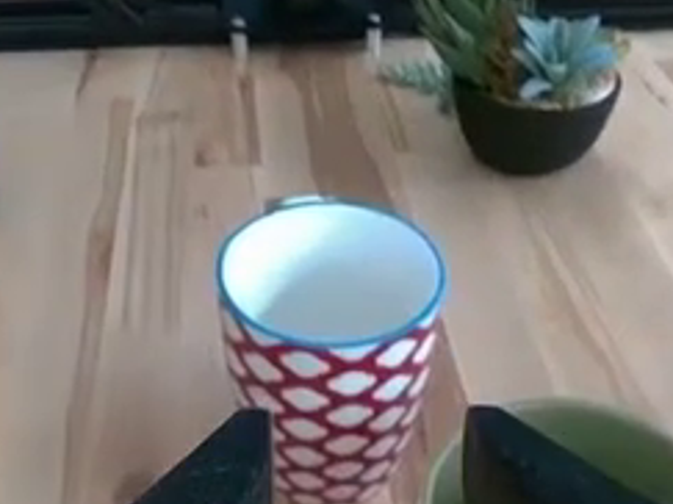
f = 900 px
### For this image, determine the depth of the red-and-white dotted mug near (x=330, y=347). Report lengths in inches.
11.7

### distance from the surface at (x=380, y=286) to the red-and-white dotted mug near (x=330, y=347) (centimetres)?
6.9

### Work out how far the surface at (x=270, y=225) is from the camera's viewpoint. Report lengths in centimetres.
35.3

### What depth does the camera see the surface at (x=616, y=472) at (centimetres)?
30.6

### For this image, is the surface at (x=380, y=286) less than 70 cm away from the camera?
Yes.

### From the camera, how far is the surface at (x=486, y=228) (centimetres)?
53.4

